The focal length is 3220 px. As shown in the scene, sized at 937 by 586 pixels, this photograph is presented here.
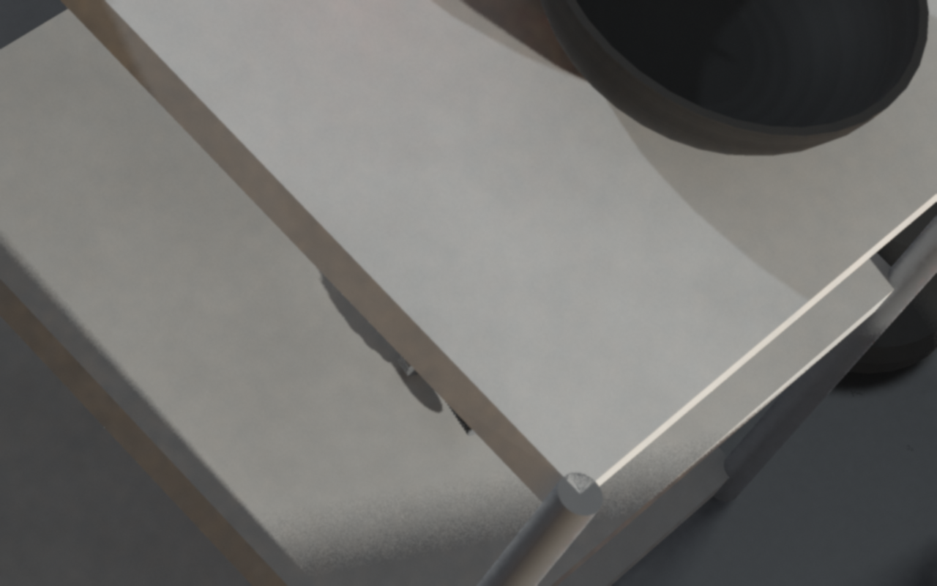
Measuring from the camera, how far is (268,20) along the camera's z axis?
0.95 m

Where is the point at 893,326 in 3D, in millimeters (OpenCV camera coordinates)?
(180, 14, 1363)

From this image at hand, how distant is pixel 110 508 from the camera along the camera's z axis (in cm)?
118.4

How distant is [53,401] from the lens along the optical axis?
3.934 feet

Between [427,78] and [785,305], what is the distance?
0.13m

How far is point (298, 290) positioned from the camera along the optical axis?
1083 mm

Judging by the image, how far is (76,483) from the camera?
1184mm

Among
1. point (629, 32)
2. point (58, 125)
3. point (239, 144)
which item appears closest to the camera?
point (239, 144)

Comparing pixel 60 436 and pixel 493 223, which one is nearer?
pixel 493 223

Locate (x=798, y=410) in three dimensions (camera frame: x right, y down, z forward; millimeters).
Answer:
(128, 45, 1247)

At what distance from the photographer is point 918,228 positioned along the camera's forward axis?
1398 mm

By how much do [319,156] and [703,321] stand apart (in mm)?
123

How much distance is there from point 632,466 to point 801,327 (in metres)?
0.10

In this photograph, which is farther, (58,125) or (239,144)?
(58,125)

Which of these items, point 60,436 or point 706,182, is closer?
point 706,182

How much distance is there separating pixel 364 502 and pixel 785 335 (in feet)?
0.61

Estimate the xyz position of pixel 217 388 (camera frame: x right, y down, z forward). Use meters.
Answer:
(-0.082, 0.031, 1.051)

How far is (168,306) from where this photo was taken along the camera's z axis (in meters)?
1.06

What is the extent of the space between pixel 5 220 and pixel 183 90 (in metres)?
0.15

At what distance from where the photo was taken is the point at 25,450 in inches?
46.61

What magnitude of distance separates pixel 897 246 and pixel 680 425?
306 mm

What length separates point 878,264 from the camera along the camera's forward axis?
118.2 cm

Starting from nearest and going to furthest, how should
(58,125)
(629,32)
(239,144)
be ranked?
(239,144)
(629,32)
(58,125)
